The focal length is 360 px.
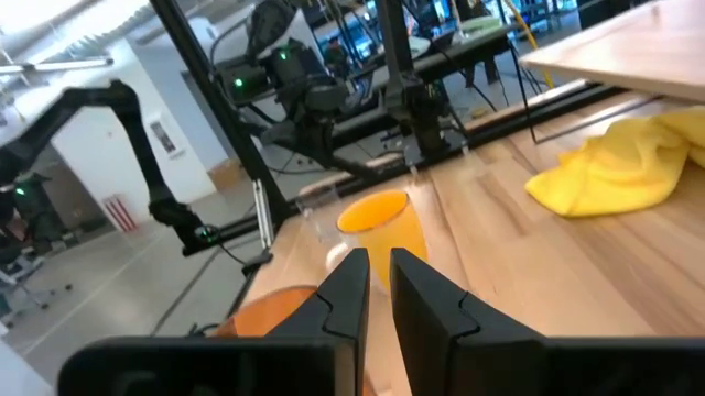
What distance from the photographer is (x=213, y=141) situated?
5.21m

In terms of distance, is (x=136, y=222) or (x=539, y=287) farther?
(x=136, y=222)

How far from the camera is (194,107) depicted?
5035mm

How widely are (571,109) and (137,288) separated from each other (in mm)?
3584

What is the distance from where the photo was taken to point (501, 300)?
1.123 ft

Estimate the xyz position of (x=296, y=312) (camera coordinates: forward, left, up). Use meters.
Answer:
(0.067, 0.010, -0.021)

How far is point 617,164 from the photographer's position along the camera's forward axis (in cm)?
42.3

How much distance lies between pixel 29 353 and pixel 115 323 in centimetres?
90.2

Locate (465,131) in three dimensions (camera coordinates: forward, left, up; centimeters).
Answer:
(73.2, -23.7, 14.0)

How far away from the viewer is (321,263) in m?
0.56

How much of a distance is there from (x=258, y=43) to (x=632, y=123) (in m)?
0.52

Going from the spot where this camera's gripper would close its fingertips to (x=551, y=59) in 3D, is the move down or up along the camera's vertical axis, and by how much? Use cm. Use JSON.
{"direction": "up", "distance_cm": 20.3}

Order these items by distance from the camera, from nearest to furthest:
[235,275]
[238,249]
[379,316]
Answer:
[379,316] → [235,275] → [238,249]

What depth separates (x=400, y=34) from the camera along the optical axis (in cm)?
65.3

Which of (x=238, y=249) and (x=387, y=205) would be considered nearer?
(x=387, y=205)

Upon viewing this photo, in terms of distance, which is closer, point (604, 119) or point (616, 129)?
point (616, 129)

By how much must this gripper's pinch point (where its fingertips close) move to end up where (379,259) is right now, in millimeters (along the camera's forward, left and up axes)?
(263, -20, -43)

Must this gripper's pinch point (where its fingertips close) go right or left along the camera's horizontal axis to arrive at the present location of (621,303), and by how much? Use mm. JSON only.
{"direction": "right", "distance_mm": 210}

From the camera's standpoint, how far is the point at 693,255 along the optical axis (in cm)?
29.8

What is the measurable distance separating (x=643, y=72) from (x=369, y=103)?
3.022ft

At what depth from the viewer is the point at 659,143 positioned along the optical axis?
0.39 metres

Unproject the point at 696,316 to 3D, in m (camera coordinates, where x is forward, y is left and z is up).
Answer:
(0.256, -0.249, -0.084)

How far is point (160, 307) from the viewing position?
2682mm

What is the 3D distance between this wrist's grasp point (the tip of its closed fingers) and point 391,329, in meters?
0.29

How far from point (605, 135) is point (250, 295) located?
1.841 feet

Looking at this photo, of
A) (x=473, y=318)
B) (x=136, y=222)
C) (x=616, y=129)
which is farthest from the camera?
(x=136, y=222)

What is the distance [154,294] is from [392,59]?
9.889 feet
